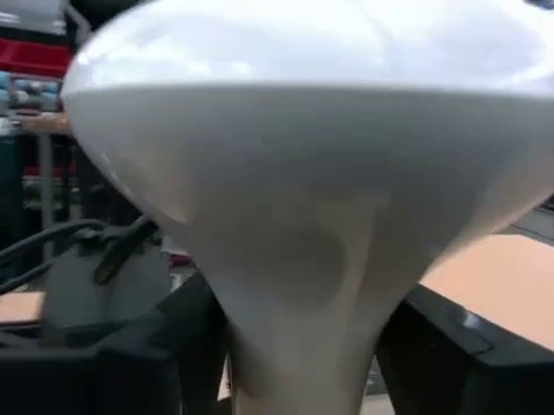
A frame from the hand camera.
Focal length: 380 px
Which one is deeper in the image, the small white frosted lightbulb @ (330, 150) or pixel (381, 319)? Use a full sentence.
Between pixel (381, 319) and the small white frosted lightbulb @ (330, 150), the more distant from the lens is pixel (381, 319).
Is the distance from the camera to pixel (459, 258) smaller than the distance from the camera to pixel (409, 357)? Reply YES or NO.
NO
Compute the norm of the vector from pixel (341, 143) to pixel (443, 368). Tell me briefly.
The distance separating pixel (341, 143) and pixel (443, 368) is roughly 1.8 inches.
From where this photo was taken, how far away is pixel (443, 368)? Use a full sentence.
From where the picture was taken, pixel (443, 368) is about 2.6 inches away.
Looking from the camera, how much further away is pixel (271, 394) than pixel (341, 143)? Answer in a sentence.
The depth of pixel (271, 394) minus the depth of pixel (341, 143) comes out to 1.3 inches.
So is pixel (143, 187) further from the camera than 6 inches, would you say? Reply YES or NO.
NO
